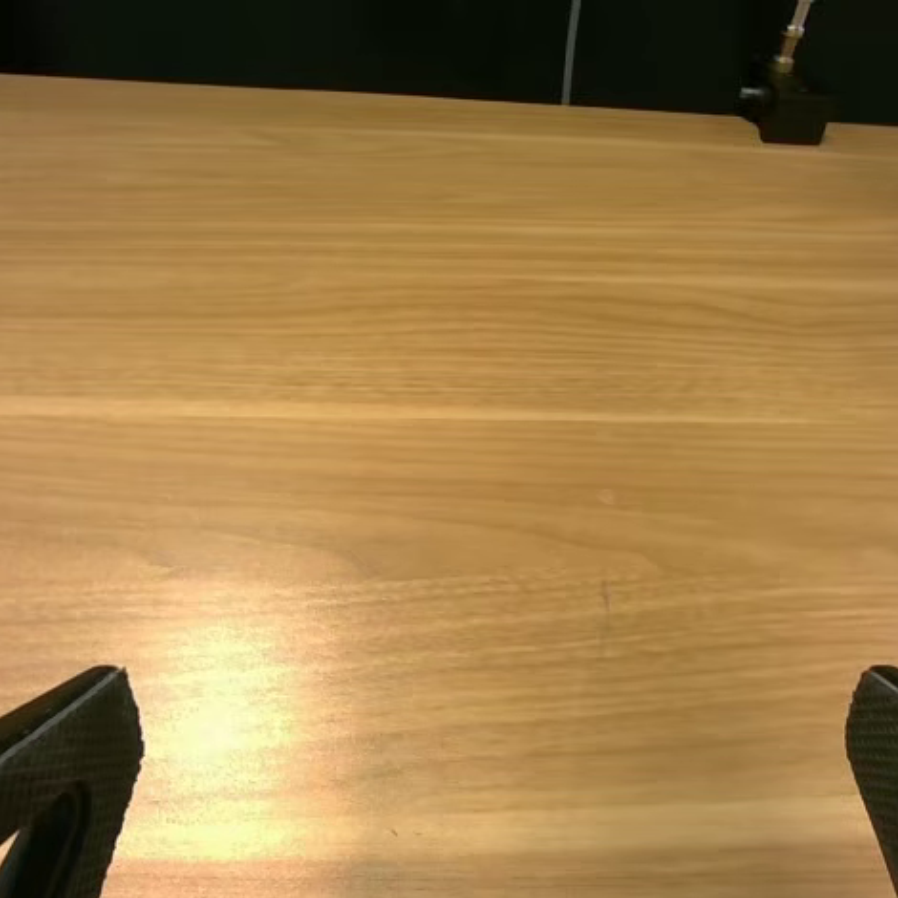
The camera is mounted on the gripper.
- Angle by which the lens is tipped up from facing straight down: 45 degrees
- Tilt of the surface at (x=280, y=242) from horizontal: 0 degrees
